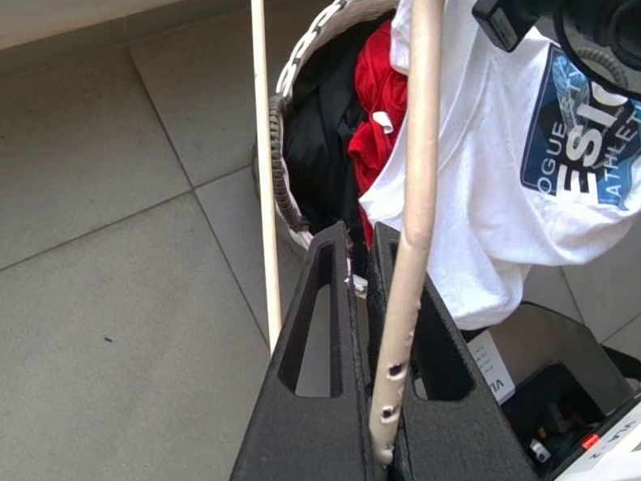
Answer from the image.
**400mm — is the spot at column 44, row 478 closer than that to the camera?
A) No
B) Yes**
A

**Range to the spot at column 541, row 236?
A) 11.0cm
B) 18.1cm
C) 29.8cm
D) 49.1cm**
D

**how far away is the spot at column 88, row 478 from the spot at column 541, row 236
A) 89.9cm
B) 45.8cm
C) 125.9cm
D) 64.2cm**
D

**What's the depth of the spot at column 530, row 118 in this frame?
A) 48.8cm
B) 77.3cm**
A

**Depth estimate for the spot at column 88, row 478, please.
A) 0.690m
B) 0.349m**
A

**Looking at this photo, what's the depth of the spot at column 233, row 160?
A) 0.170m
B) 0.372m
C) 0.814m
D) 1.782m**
C

